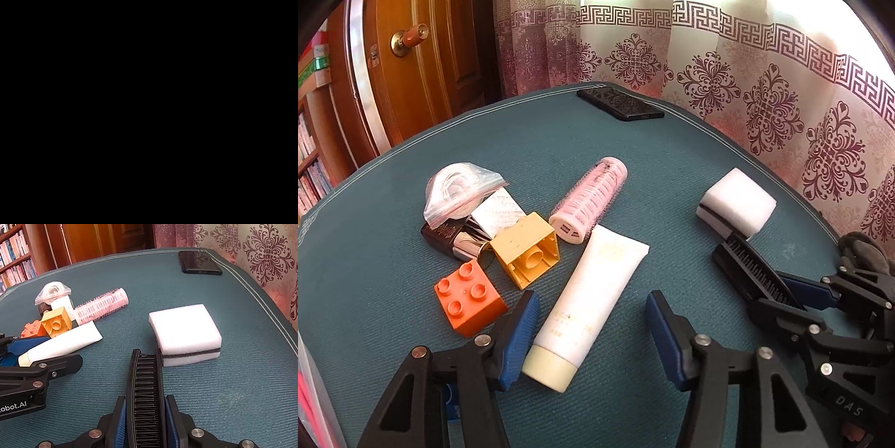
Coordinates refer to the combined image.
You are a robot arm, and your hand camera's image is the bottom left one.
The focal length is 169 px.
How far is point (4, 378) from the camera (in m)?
0.092
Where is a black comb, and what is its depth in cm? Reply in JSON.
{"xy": [144, 408], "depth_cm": 11.0}
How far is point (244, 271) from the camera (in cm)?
27.6
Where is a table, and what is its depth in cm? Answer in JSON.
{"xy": [242, 394], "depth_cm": 12.0}
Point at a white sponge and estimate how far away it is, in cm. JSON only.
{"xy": [185, 328], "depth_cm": 13.5}
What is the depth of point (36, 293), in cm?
34.1
